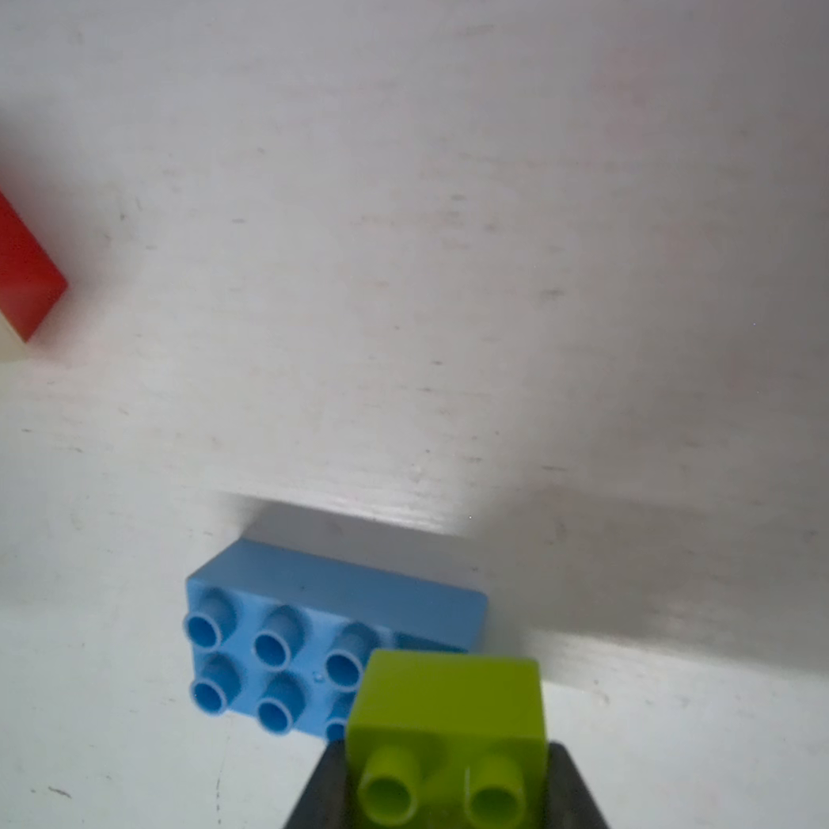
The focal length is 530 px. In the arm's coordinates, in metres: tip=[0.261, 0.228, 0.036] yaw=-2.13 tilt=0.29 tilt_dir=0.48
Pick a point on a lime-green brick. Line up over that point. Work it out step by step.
Lime-green brick: pixel (447, 705)
Where the gripper would land: (441, 774)
Offset right in the picture ~ 0.002 m
Offset up in the picture ~ 0.016 m
Picture right, in the arm's axes = (cos(yaw), sin(yaw)) = (cos(-2.13), sin(-2.13)) = (-0.531, -0.848)
Picture up, in the arm's axes = (-sin(yaw), cos(yaw)) = (0.848, -0.531)
Move = offset right * picture right + offset up * picture up = 0.002 * (-0.531, -0.848) + 0.016 * (0.848, -0.531) = (0.013, -0.010) m
Target = tip + move = (0.261, 0.228) + (0.013, -0.010) = (0.274, 0.218) m
Length of the move = sqrt(0.013**2 + (-0.010)**2) = 0.016 m
Lined up to begin with (within 0.02 m)? 0.016 < 0.02, so yes
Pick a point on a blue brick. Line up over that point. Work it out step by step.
Blue brick: pixel (319, 598)
Where the gripper would land: (441, 774)
Offset right in the picture ~ -0.032 m
Offset up in the picture ~ 0.019 m
Picture right, in the arm's axes = (cos(yaw), sin(yaw)) = (cos(-2.13), sin(-2.13)) = (-0.531, -0.848)
Picture up, in the arm's axes = (-sin(yaw), cos(yaw)) = (0.848, -0.531)
Move = offset right * picture right + offset up * picture up = -0.032 * (-0.531, -0.848) + 0.019 * (0.848, -0.531) = (0.033, 0.017) m
Target = tip + move = (0.261, 0.228) + (0.033, 0.017) = (0.294, 0.245) m
Length of the move = sqrt(0.033**2 + 0.017**2) = 0.037 m
Lined up to begin with (within 0.02 m)? 0.037 >= 0.02, so no
